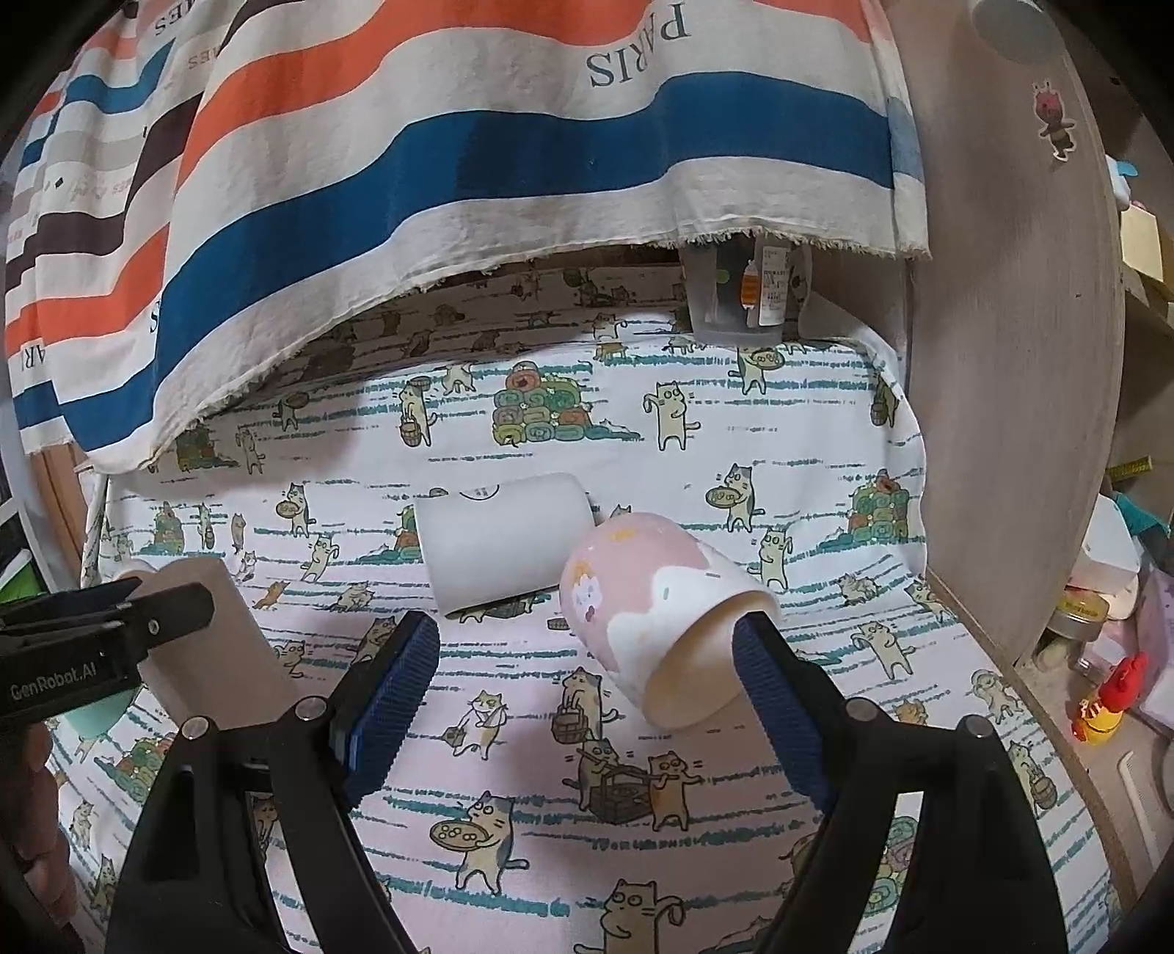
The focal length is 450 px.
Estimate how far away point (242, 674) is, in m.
0.147
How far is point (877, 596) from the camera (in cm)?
28.1
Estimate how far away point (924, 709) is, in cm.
17.6
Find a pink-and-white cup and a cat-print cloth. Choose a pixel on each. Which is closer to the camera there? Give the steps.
Pink-and-white cup: at (654, 601), depth ≈ 18.3 cm
Cat-print cloth: at (536, 820), depth ≈ 15.7 cm
Comparison: 15.7 < 18.3
Answer: cat-print cloth
